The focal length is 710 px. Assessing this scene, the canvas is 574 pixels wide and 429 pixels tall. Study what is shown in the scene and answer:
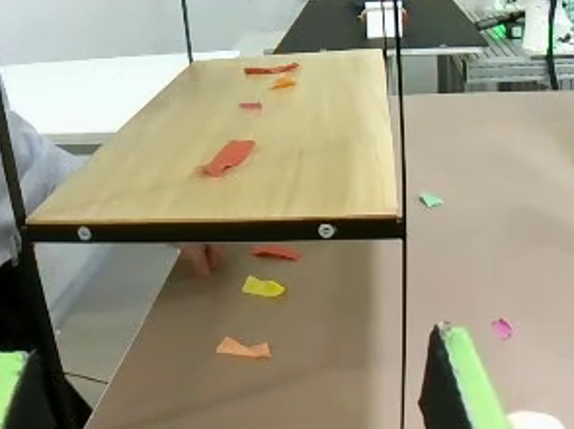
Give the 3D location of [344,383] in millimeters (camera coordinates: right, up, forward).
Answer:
(42, -117, 483)

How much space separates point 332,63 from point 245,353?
290 mm

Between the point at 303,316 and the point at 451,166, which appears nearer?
the point at 303,316

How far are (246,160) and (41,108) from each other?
0.91 m

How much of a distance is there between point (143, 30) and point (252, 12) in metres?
0.58

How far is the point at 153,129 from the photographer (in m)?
0.50

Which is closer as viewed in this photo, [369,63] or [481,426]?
[481,426]

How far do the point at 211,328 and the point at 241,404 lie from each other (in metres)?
0.10

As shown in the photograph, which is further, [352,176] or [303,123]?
[303,123]

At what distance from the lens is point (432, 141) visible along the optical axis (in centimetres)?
90.8

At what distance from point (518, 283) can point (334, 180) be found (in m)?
0.27

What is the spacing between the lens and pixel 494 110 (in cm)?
101.1

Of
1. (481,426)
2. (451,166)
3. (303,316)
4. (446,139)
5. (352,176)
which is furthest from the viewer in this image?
(446,139)

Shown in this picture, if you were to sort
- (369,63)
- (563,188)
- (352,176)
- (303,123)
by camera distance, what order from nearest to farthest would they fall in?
(352,176) → (303,123) → (369,63) → (563,188)

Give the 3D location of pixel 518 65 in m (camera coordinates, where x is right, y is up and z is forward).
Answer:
(0.685, 0.419, 1.967)

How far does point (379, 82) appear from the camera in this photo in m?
0.57

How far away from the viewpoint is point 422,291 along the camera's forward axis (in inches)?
22.86

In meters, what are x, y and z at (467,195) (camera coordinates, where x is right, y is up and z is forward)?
(0.196, 0.017, 0.749)

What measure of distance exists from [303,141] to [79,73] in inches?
45.36

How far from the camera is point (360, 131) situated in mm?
460

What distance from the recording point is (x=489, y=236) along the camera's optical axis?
66.0cm

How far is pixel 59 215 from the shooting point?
0.37 meters

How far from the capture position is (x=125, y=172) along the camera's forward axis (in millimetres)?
423
